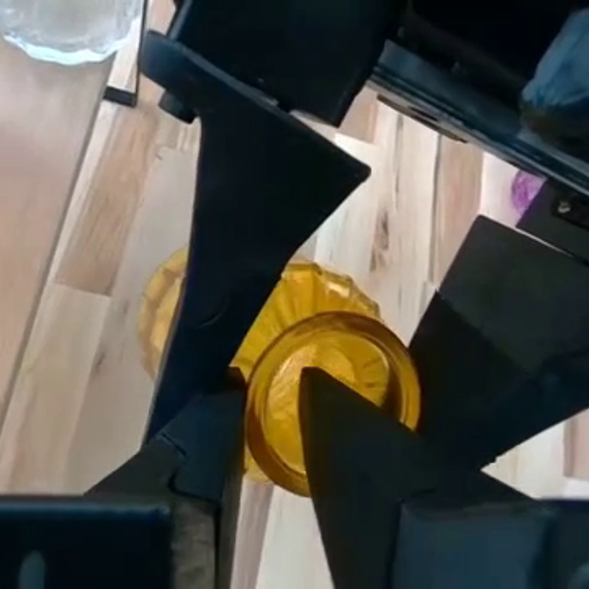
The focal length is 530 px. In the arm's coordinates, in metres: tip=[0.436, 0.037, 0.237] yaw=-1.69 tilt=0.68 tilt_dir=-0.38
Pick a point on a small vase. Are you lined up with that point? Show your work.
Small vase: at (319, 328)
Where the gripper would land if lowered straight down: (279, 391)
Error right in the picture ≈ 0.006 m
Error up in the picture ≈ 0.011 m
Picture right, in the arm's axes = (cos(yaw), sin(yaw)) = (cos(-1.69), sin(-1.69)) = (-0.119, -0.993)
Picture up, in the arm's axes = (-sin(yaw), cos(yaw)) = (0.993, -0.119)
Move = error right * picture right + error up * picture up = 0.006 * (-0.119, -0.993) + 0.011 * (0.993, -0.119) = (0.010, -0.007) m
Target = tip + move = (0.436, 0.037) + (0.010, -0.007) = (0.446, 0.030) m
Length of the move = sqrt(0.010^2 + (-0.007)^2) = 0.012 m
Lined up (within 0.02 m)? 0.012 < 0.02, so yes
